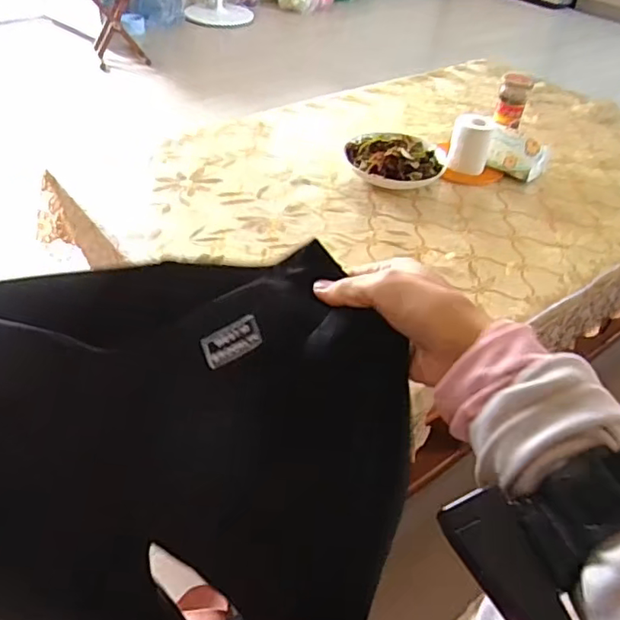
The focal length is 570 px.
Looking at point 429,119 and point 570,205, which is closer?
point 570,205

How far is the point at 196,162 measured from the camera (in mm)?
1118

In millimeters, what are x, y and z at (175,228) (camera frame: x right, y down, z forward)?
(-222, -135, 949)

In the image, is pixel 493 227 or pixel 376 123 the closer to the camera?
pixel 493 227

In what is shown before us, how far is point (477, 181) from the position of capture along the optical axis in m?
1.14

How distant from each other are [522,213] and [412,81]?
2.259ft

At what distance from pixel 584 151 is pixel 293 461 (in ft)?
3.46

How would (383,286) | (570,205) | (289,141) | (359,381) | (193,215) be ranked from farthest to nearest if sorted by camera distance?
1. (289,141)
2. (570,205)
3. (193,215)
4. (359,381)
5. (383,286)

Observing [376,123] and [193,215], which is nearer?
[193,215]

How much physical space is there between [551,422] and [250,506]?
0.41m

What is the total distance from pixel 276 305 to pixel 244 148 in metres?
0.69

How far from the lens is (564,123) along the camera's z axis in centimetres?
137.5

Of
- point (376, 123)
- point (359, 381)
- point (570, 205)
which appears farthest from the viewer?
point (376, 123)

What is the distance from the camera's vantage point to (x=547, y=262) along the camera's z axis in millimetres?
945

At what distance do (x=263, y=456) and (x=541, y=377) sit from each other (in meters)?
0.38

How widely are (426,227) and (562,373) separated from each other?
0.75 meters

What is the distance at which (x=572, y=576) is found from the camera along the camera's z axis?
0.26m

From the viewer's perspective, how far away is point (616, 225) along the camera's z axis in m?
1.04

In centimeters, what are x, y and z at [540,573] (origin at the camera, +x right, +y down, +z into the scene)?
(10.5, 12.0, 26.2)

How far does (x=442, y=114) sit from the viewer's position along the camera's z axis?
1383mm

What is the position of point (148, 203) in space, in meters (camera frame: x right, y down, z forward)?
(-0.280, -0.185, 0.997)

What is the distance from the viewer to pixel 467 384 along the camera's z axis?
12.21 inches

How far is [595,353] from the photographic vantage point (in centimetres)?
127.7
